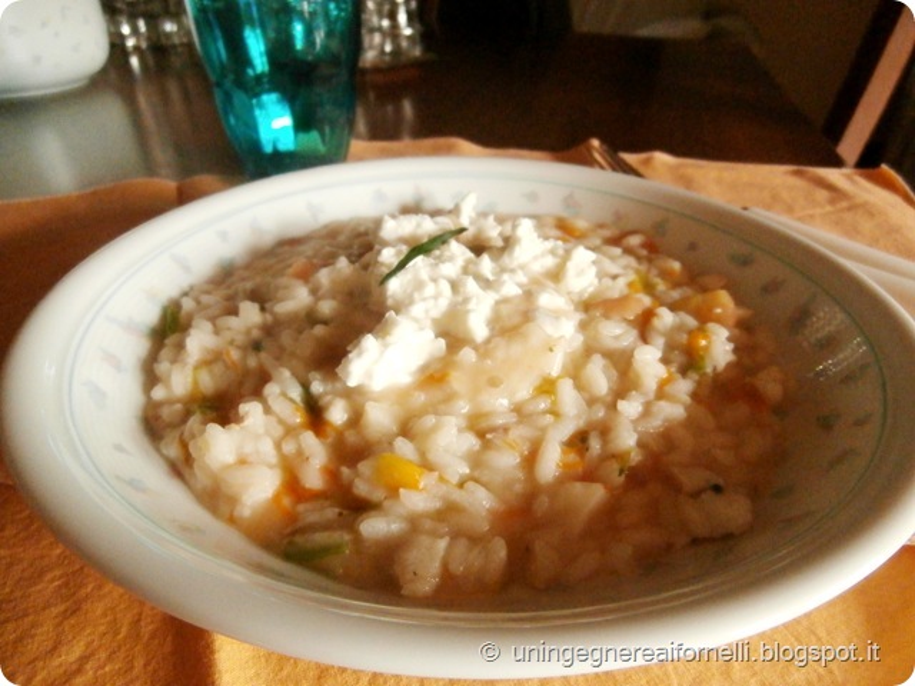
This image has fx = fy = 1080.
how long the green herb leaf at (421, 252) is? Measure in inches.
Roughly 1.1 inches.

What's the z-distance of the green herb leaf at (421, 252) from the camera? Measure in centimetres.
Roughly 29.4 centimetres.

